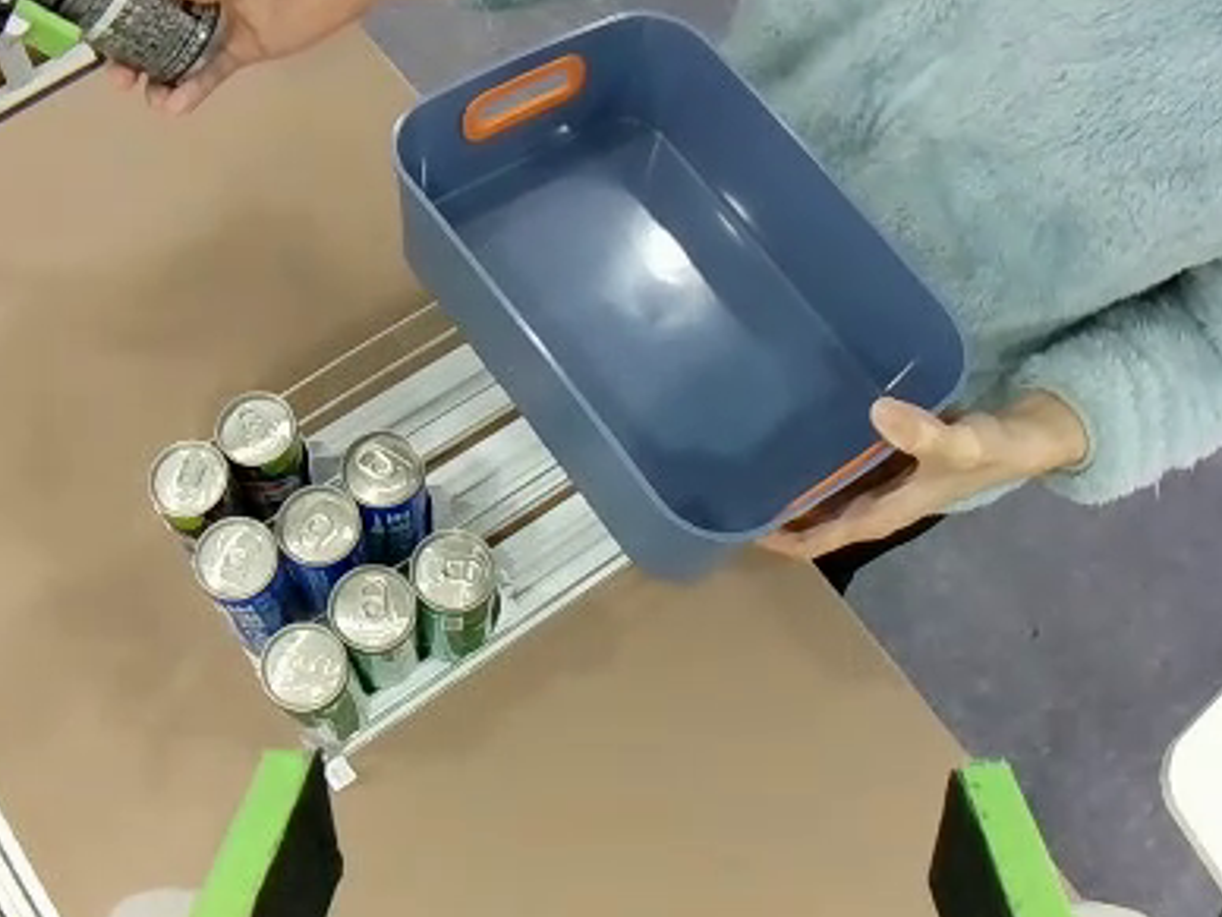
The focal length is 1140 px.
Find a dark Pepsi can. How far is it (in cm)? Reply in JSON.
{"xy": [319, 518], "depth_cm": 66.1}
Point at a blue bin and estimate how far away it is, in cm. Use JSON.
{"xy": [675, 297], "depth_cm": 65.6}
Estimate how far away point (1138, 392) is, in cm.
61.1
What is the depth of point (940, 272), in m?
0.688
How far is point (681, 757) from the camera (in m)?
0.771
